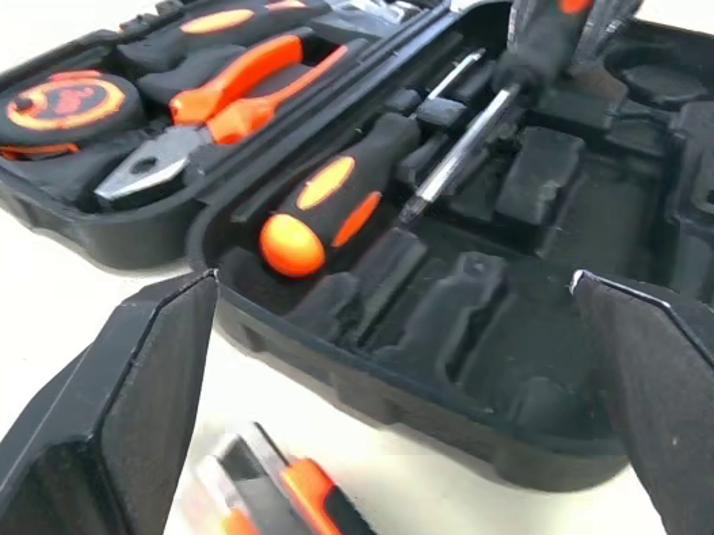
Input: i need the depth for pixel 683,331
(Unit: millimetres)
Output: It's about 72 millimetres away.
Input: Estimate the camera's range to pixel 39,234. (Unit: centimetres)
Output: I'd say 20.8 centimetres.
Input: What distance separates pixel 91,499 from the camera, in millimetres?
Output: Pixel 91,499 sits about 60 millimetres away.
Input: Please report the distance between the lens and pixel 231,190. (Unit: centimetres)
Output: That's 17.6 centimetres.
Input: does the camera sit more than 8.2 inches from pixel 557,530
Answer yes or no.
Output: No.
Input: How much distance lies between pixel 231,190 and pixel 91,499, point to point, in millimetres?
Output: That's roughly 127 millimetres.
